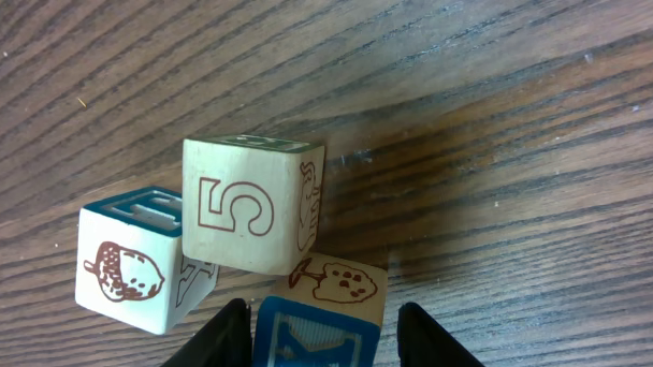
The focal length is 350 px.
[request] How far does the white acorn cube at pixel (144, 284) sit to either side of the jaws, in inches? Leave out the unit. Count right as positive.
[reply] -2.0
